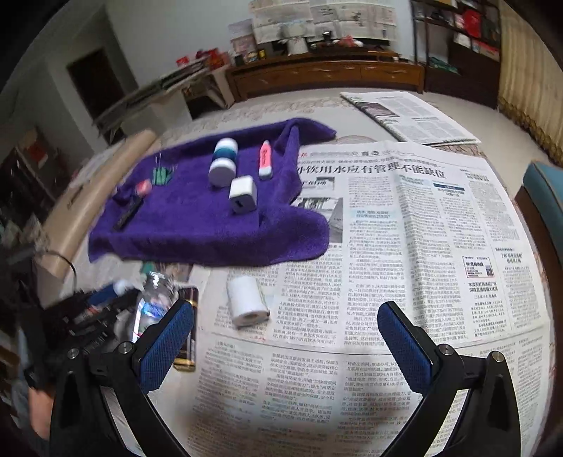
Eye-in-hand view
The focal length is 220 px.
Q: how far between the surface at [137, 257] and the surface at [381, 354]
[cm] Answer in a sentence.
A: The distance separating the surface at [137, 257] and the surface at [381, 354] is roughly 29.5 cm.
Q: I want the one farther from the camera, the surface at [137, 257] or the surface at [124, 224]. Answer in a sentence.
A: Measured from the camera, the farther of the surface at [137, 257] and the surface at [124, 224] is the surface at [124, 224].
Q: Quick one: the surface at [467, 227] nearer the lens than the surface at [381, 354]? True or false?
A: False.
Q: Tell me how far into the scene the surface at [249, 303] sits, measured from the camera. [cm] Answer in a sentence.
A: The z-distance from the camera to the surface at [249, 303] is 15.2 cm.
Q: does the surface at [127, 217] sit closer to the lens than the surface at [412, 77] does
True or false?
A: True.
